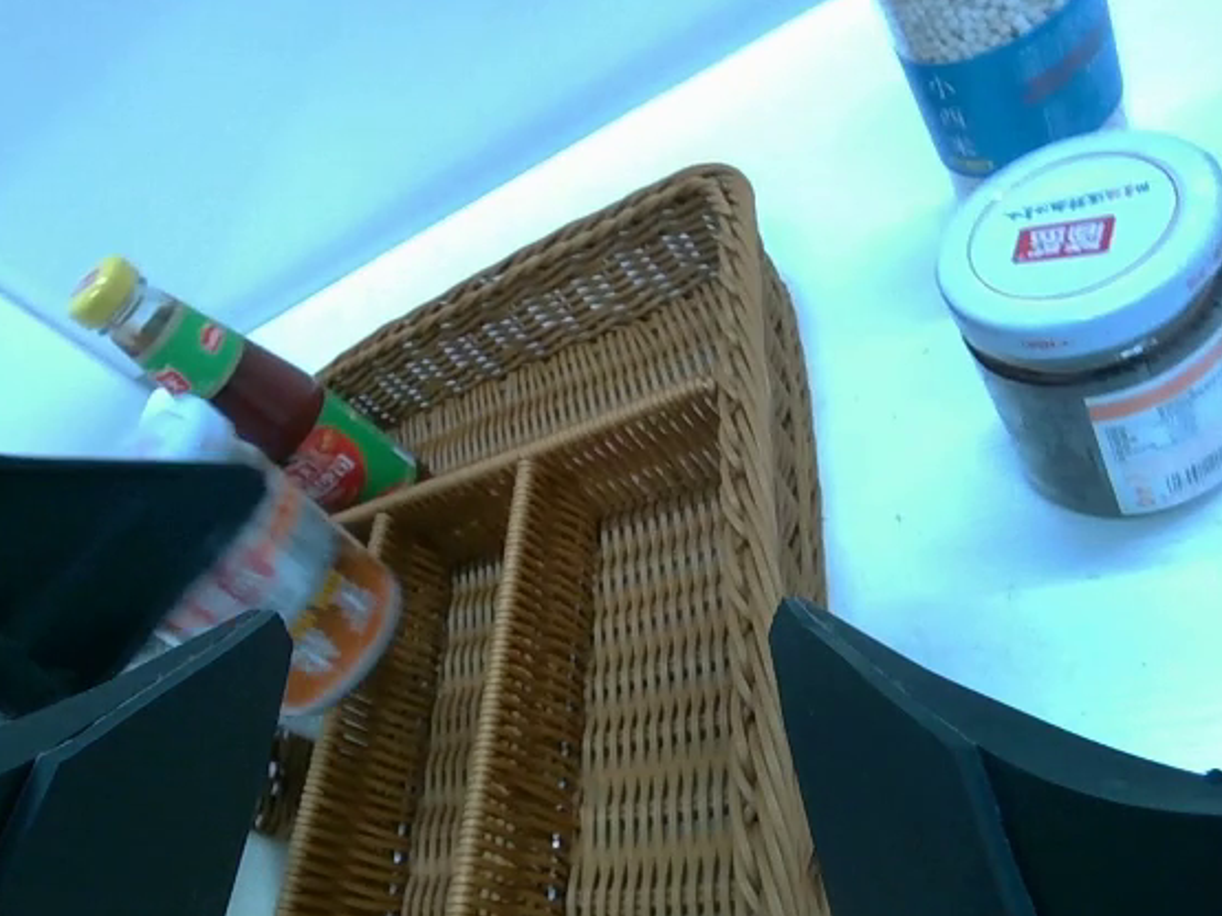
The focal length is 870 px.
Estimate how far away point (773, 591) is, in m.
0.245
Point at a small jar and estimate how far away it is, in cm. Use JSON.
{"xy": [1088, 263], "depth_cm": 19.7}
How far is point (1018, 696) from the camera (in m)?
0.250
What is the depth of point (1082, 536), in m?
0.261
